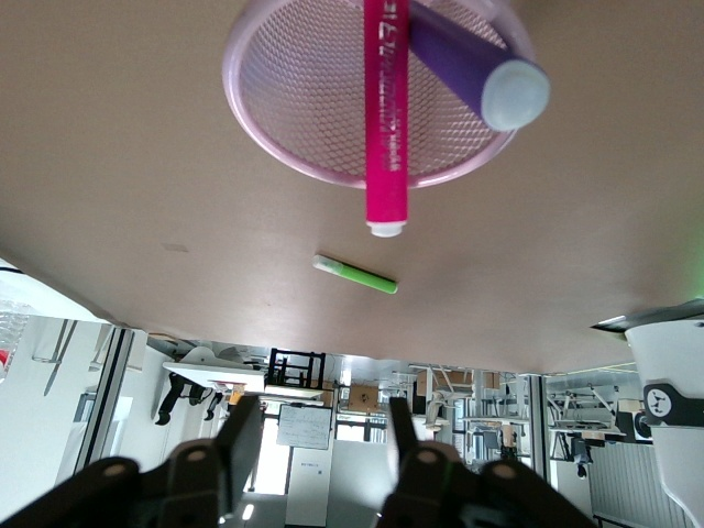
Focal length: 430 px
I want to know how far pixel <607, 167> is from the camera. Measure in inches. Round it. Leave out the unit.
12
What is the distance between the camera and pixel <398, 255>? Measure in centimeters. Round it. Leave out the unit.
49
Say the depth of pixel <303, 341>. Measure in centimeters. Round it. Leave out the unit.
107
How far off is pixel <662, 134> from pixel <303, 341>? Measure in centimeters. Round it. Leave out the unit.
91
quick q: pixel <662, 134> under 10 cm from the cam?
no
